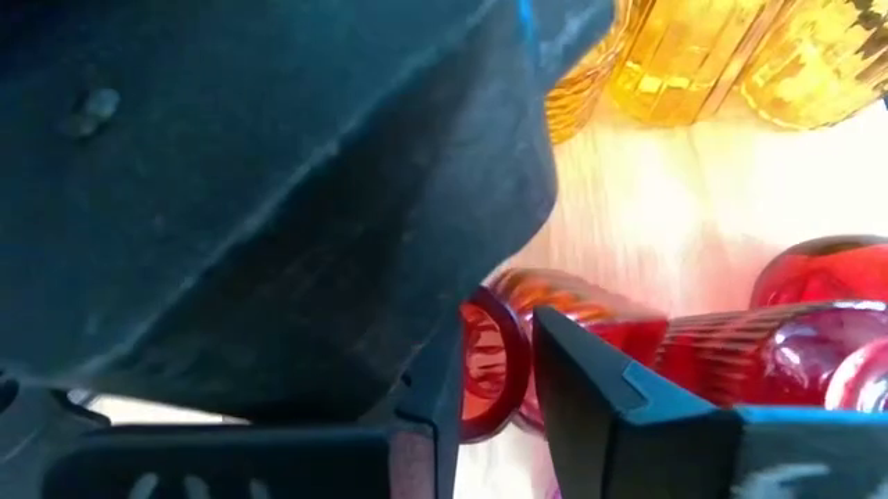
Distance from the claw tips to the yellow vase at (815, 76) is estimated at 186mm.
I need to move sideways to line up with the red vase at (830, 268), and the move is 123mm right.
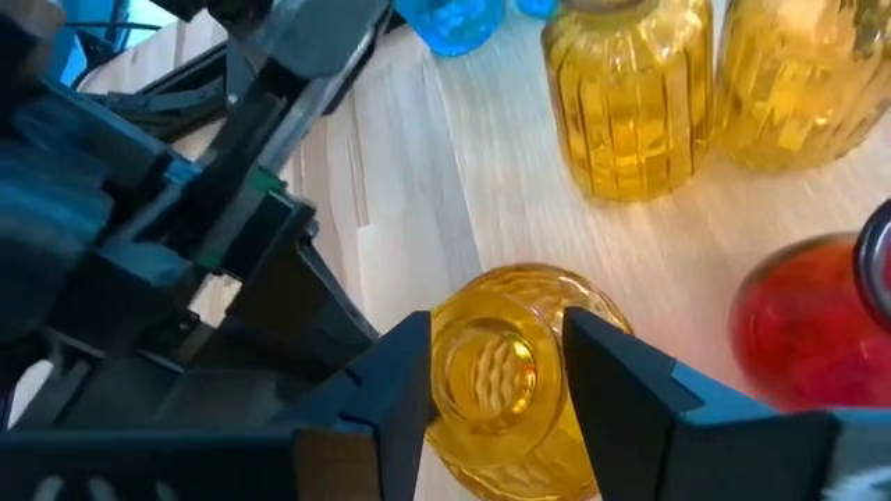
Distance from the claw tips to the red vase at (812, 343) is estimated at 96mm.
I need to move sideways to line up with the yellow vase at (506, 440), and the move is 2mm right.
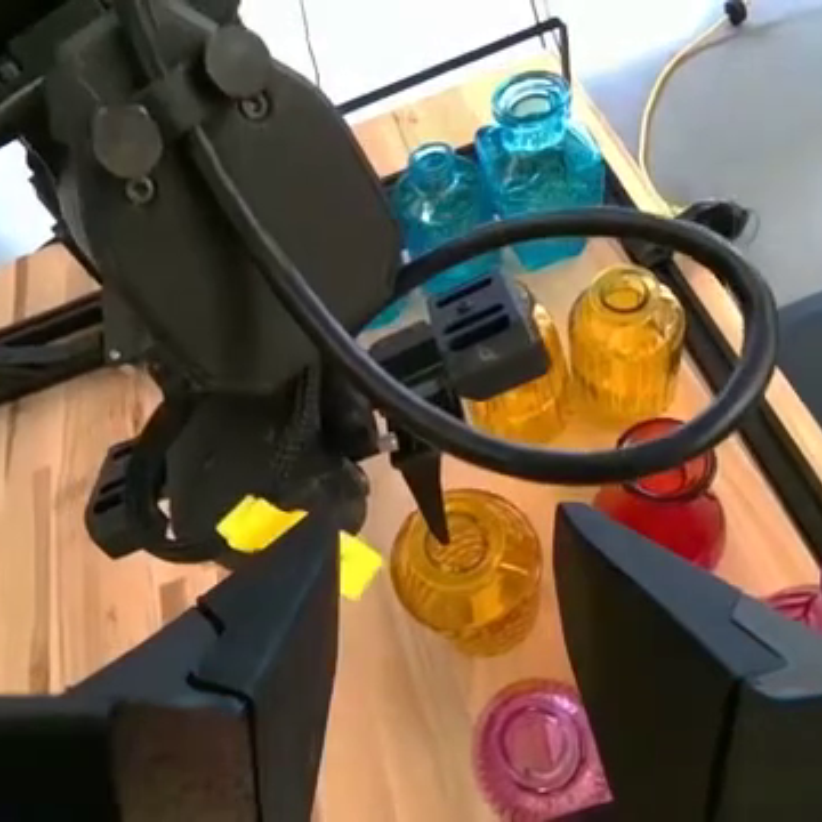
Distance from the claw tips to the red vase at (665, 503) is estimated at 244mm.
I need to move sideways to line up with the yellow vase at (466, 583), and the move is 28mm right.
